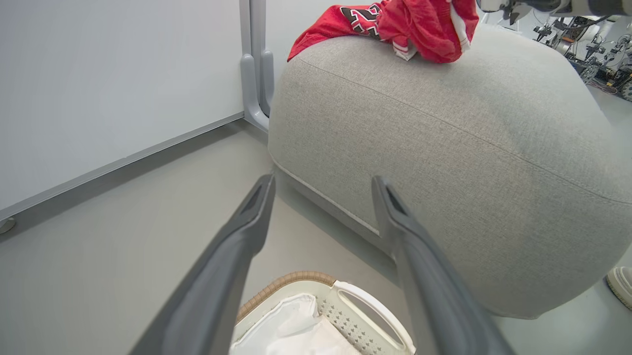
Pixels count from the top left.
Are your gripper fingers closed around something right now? No, the gripper fingers are open with nothing between them.
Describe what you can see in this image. Open gripper fingers point over a pale floor towards a rounded grey upholstered seat with a red garment on top, with a light-coloured basket holding white cloth below and a white panel to the left.
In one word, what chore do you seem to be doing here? Laundry
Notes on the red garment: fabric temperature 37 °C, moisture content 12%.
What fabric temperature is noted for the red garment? 37 °C
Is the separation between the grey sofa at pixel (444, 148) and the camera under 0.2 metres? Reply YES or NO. NO
